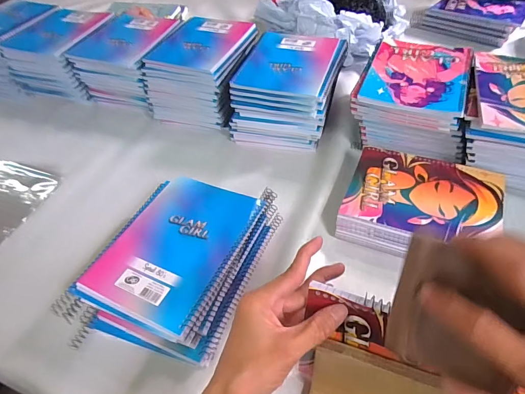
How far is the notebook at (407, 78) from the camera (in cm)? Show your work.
Edges: (365, 74), (467, 87)
Actual span: about 16.6 cm
Span in pixels = sqrt((467 - 365)^2 + (87 - 74)^2) = 103 px
Focal length: about 370 px
Depth = focal length * actual span / span in pixels = 370 * 16.6 / 103 = 59.6 cm
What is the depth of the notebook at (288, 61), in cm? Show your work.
Edges: (230, 86), (346, 42)
Actual span: about 21.7 cm
Span in pixels = sqrt((346 - 230)^2 + (86 - 42)^2) = 124 px
Depth = focal length * actual span / span in pixels = 370 * 21.7 / 124 = 64.8 cm
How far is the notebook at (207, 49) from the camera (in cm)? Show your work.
Edges: (143, 60), (257, 29)
Actual span: about 23.0 cm
Span in pixels = sqrt((257 - 143)^2 + (60 - 29)^2) = 118 px
Depth = focal length * actual span / span in pixels = 370 * 23.0 / 118 = 72.1 cm
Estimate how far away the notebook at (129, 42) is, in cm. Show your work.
Edges: (66, 57), (180, 21)
Actual span: about 23.9 cm
Span in pixels = sqrt((180 - 66)^2 + (57 - 21)^2) = 120 px
Depth = focal length * actual span / span in pixels = 370 * 23.9 / 120 = 73.7 cm
